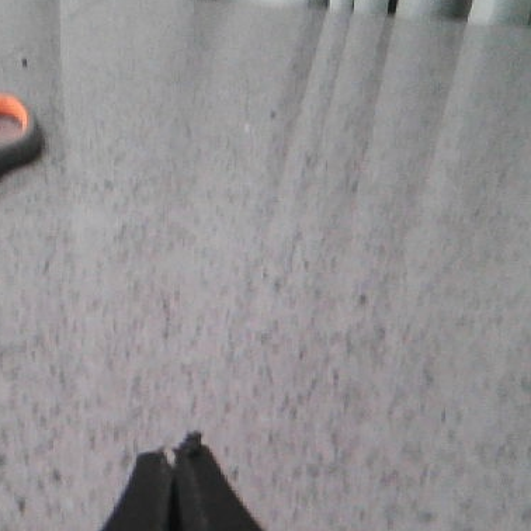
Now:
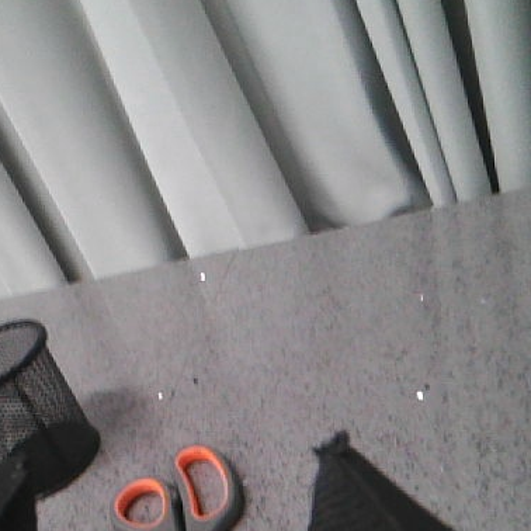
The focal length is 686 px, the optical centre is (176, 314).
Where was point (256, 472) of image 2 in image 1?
[64, 134]
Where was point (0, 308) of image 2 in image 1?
out of view
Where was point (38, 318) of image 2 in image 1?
out of view
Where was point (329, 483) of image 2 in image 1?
on the gripper
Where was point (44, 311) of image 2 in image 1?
out of view
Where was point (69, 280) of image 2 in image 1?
out of view
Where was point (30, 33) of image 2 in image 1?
out of view
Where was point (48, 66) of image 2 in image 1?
out of view
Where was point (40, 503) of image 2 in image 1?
out of view
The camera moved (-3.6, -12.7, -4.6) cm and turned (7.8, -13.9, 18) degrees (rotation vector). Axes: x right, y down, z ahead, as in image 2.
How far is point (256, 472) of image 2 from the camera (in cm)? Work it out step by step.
Match in image 1: (64, 134)
Lens distortion: small
Without the rotation = (64, 134) rotated by (-7.8, 13.9, -18) degrees = (196, 248)
Parallax in y = 248 - 472 = -224 px
Pixels from centre = 248 - 314 = -66 px
Depth = (focal length * move down - pixels from centre * move ahead) / parallax = (686 * (-12.7) - (-66) * (-4.6)) / (-224) = (-8712.2 - 303.6) / (-224) = -9015.8 / (-224) = 40.2 cm
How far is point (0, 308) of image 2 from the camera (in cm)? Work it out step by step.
Match in image 1: out of view, so can't triangulate
Depth by eye ~ 79.7 cm
